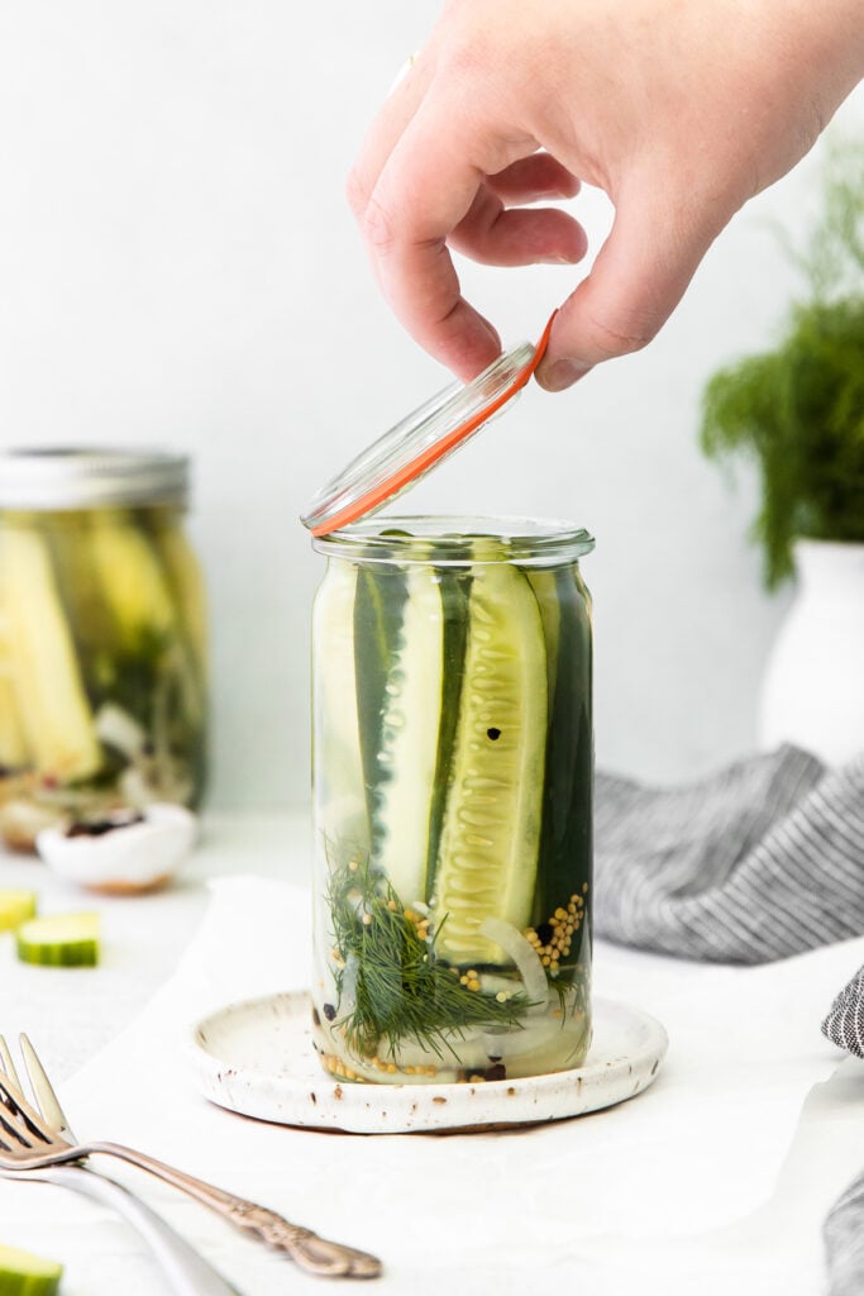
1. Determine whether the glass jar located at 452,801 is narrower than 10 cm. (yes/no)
yes
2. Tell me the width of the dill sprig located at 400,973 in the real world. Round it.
5 cm
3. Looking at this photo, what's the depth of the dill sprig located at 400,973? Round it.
54 cm
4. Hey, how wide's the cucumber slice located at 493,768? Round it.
2 cm
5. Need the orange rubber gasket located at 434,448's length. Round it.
7 cm
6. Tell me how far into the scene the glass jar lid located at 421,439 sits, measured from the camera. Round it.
54 cm
